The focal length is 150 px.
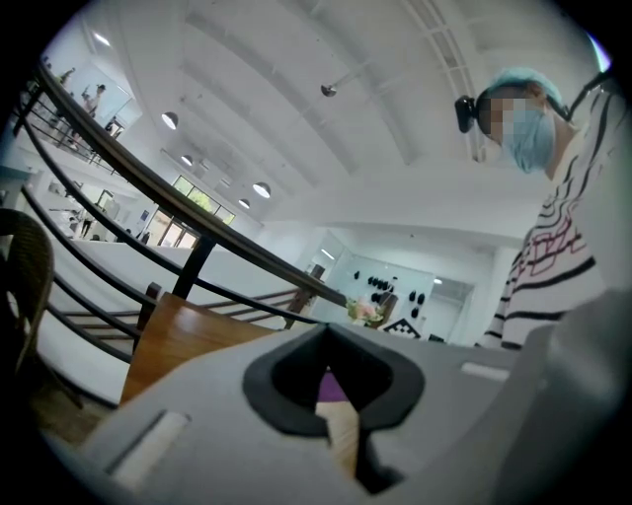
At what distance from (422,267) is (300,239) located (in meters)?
3.437

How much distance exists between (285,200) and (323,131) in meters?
2.856

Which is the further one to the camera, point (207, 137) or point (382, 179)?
point (207, 137)

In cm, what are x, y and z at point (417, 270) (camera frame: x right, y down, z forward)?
(280.8, 53.5, 384.7)

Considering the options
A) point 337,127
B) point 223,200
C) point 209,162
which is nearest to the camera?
point 337,127

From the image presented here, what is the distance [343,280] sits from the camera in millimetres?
5055

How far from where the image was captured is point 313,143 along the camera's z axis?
131.40 inches

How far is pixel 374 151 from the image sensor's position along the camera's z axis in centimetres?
295.3

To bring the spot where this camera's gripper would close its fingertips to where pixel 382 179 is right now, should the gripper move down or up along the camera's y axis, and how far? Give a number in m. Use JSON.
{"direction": "up", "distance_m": 1.657}

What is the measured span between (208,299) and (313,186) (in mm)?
4204

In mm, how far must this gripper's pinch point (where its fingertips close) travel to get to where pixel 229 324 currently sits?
557

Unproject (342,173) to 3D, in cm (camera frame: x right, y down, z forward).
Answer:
(61.6, -219.2, 380.7)

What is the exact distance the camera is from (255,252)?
0.592 meters

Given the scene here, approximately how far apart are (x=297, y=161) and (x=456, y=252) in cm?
508.9

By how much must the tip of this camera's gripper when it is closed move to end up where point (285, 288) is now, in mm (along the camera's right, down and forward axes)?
(-547, 524, 2189)

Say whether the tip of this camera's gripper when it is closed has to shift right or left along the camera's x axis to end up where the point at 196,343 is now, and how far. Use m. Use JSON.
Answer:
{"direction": "left", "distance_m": 0.366}

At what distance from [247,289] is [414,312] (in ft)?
12.980

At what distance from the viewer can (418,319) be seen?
326.9 centimetres

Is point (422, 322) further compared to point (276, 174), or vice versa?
point (276, 174)

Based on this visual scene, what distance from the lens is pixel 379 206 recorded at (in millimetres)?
2592

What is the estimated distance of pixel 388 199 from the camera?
2548 millimetres

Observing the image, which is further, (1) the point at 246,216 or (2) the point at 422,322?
(1) the point at 246,216

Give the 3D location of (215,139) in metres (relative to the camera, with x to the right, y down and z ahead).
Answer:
(-3.430, -3.732, 3.621)

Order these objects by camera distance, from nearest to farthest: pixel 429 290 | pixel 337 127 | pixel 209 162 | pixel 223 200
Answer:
pixel 337 127 < pixel 429 290 < pixel 209 162 < pixel 223 200

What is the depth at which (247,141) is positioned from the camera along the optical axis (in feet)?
12.039

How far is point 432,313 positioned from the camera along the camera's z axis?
11.841 ft

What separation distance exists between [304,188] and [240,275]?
3.788 meters
